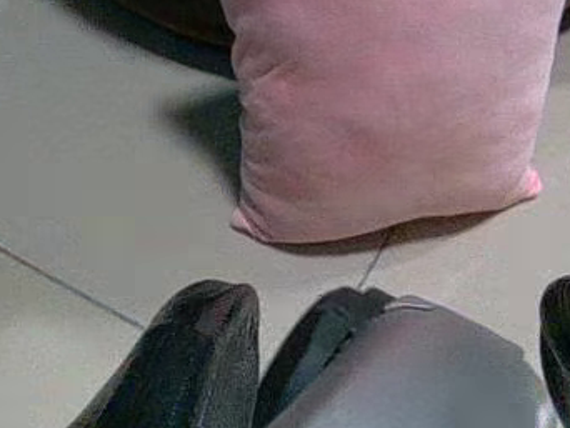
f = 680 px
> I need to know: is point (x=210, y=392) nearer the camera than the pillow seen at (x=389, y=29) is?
yes
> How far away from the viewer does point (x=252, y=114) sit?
48.9 centimetres
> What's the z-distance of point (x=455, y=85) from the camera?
44.6 centimetres
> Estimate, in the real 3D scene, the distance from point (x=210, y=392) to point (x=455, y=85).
40.7 centimetres
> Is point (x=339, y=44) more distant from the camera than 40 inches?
no
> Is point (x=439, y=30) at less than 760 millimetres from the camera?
yes
